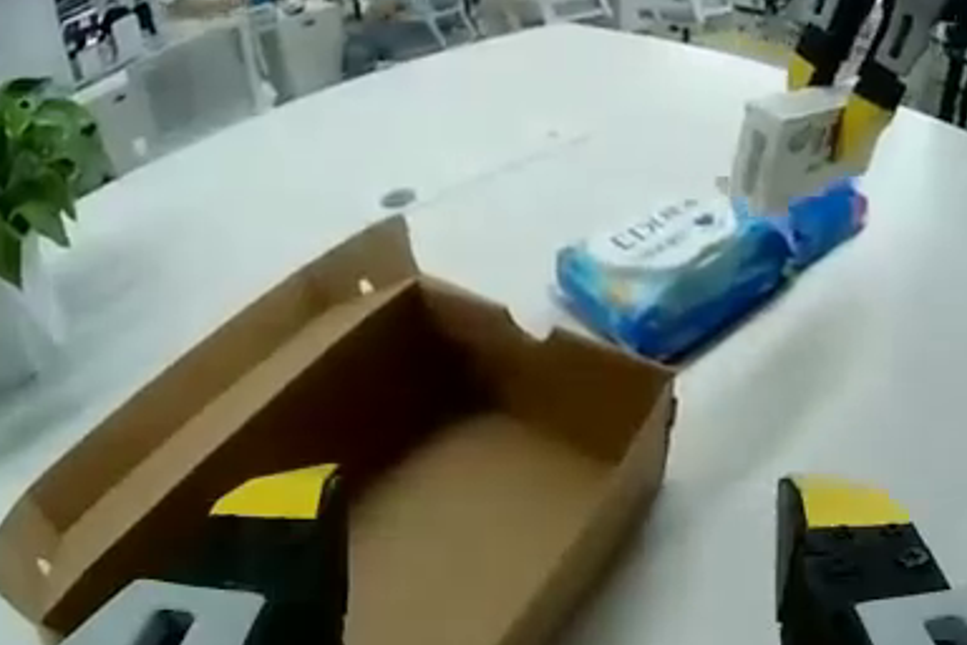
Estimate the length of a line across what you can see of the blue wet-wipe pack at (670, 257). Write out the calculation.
Actual size ≈ 9.5 cm
Edge pixels: (650, 209), (706, 339)
Apparent size = √((706 - 650)² + (339 - 209)²) = 142 px
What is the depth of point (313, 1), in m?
2.953
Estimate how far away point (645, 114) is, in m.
0.687
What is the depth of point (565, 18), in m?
3.115
